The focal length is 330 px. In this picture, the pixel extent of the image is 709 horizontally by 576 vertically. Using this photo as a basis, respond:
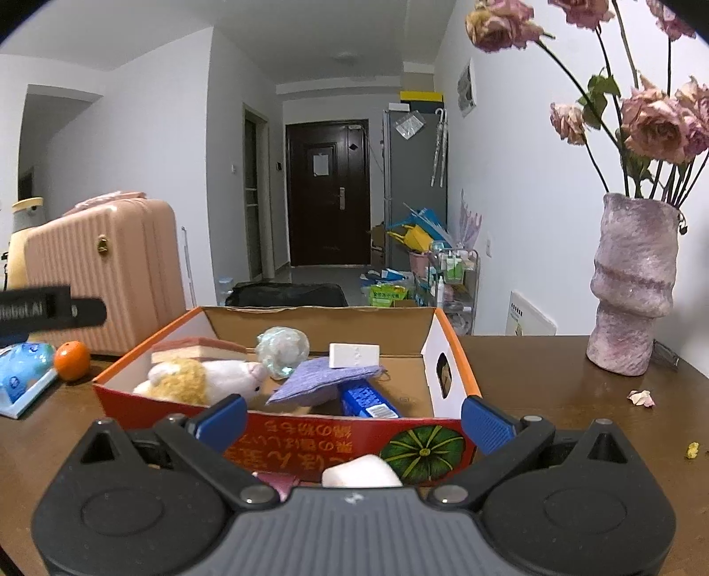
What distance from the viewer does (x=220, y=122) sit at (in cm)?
239.2

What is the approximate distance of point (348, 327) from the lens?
42.4 cm

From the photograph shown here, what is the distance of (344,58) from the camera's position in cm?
294.9

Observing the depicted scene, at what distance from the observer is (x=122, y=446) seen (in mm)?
62

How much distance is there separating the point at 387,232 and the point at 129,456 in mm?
2784

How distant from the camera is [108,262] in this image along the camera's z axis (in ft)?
1.158

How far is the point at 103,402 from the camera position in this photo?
22.8 centimetres

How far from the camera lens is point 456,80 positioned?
6.291 ft

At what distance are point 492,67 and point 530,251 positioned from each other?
3.338 feet

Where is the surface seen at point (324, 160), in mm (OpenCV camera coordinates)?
(-438, -2236, 4244)

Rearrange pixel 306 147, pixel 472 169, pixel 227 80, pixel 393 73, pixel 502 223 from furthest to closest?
1. pixel 306 147
2. pixel 393 73
3. pixel 227 80
4. pixel 472 169
5. pixel 502 223

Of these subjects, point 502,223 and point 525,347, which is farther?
point 502,223

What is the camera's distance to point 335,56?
2.874 m

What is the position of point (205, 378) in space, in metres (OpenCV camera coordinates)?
(-0.124, 0.048, 0.250)

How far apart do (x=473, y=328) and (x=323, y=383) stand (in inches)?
72.99

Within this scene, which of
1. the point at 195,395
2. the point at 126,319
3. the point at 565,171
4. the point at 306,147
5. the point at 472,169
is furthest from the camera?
the point at 306,147

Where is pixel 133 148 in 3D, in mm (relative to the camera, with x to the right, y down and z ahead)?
(-2026, -1568, 2199)

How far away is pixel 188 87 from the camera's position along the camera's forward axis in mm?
2020

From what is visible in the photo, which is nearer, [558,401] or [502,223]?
[558,401]

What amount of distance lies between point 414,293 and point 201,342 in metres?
2.368

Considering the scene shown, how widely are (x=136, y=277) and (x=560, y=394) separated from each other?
56.3 cm

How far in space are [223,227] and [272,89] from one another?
2367 mm

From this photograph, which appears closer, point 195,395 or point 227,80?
point 195,395
